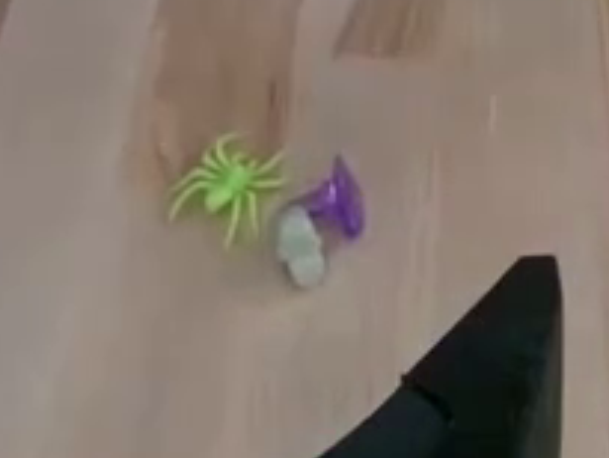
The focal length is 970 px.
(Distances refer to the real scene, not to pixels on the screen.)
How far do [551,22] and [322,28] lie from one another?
0.07 metres

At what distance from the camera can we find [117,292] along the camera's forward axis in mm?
261

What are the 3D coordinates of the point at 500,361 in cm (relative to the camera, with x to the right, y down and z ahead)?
(1.6, 1.1, 7.8)

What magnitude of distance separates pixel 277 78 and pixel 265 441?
0.11 metres

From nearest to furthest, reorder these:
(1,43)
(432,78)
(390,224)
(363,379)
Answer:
(363,379)
(390,224)
(432,78)
(1,43)

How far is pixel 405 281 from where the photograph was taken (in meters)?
0.25

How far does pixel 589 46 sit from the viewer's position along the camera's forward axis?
28.5cm

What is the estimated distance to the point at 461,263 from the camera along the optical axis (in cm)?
25.4

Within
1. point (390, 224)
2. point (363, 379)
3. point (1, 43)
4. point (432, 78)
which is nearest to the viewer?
point (363, 379)

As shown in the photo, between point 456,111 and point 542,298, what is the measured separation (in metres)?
0.19

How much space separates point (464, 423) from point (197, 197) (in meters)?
0.21

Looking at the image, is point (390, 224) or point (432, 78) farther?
point (432, 78)

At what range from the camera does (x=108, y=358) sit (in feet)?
0.83

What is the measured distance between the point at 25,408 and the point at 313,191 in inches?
3.34

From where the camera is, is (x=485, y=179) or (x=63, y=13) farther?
(x=63, y=13)

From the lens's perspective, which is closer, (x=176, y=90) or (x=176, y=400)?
(x=176, y=400)

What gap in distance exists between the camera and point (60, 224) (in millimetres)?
273

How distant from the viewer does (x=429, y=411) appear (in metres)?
0.07

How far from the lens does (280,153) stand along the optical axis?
0.907 feet

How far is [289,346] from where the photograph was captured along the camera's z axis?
24.9 centimetres

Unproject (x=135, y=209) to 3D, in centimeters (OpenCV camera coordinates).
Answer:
(-4.2, -0.6, 27.2)

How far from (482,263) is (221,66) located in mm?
99

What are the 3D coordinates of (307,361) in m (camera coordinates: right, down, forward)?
(0.002, 0.032, 0.246)
